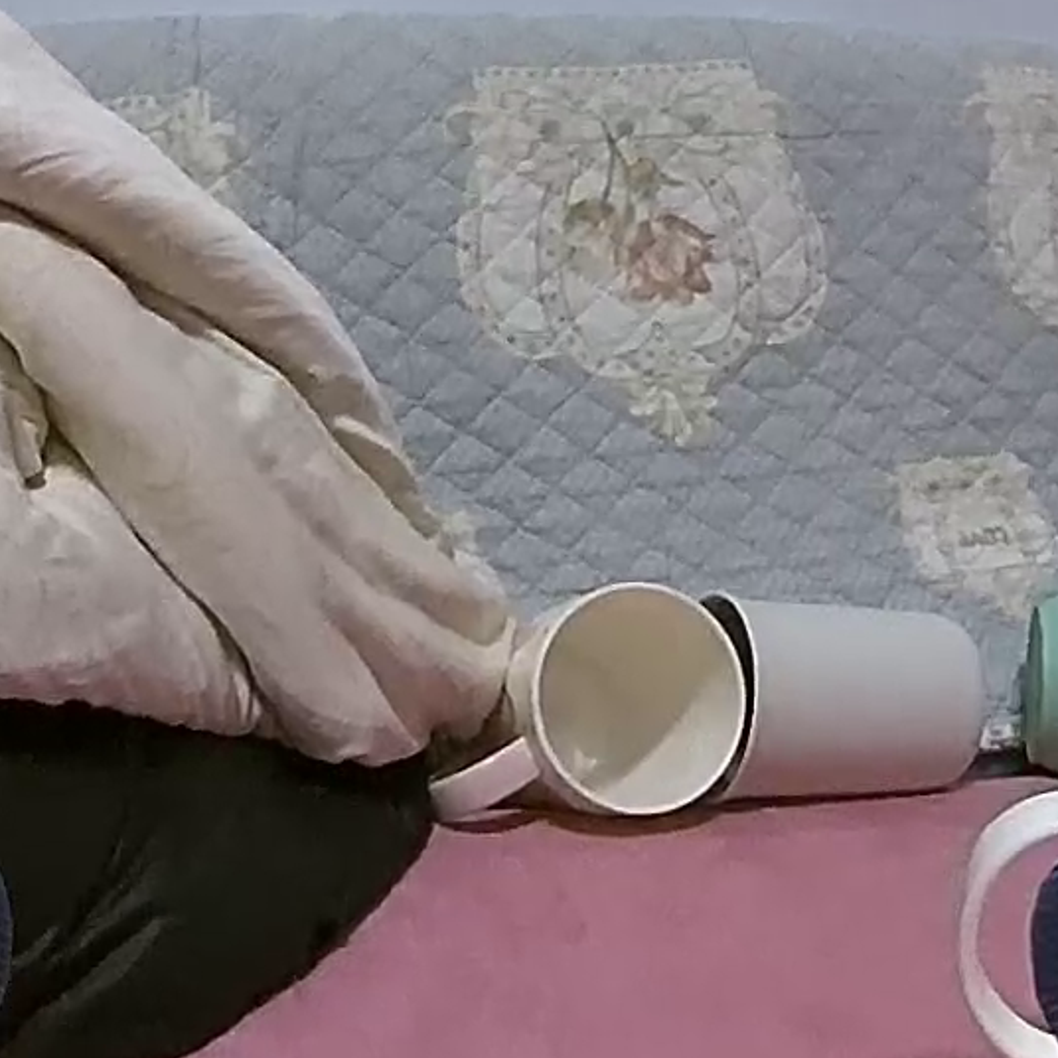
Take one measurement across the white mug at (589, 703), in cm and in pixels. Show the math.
True size ≈ 7.7 cm
Edges: (588, 593), (590, 812)
Size in the image = √((590 − 588)² + (812 − 593)²) = 219 px
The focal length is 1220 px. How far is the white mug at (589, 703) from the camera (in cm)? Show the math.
Distance from the camera = focal length × true size ÷ size in the image = 1220 × 7.7 ÷ 219 = 42.9 cm
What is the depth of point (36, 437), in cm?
32.4
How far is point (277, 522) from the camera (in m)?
0.35
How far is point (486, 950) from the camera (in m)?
0.34
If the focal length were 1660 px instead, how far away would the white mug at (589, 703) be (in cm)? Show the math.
Distance from the camera = focal length × true size ÷ size in the image = 1660 × 7.7 ÷ 219 = 58.4 cm
